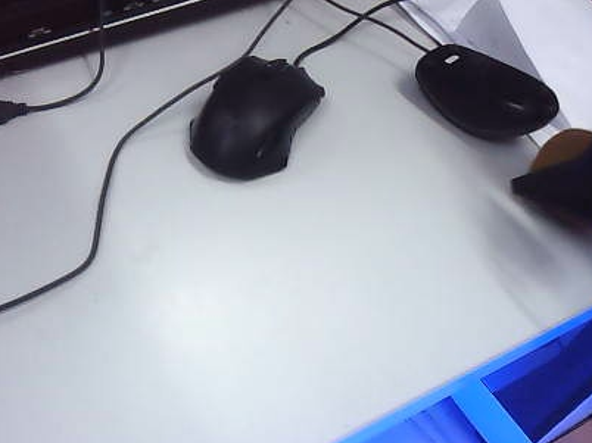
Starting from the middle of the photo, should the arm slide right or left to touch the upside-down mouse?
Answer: Right
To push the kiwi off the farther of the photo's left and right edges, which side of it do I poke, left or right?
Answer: Right
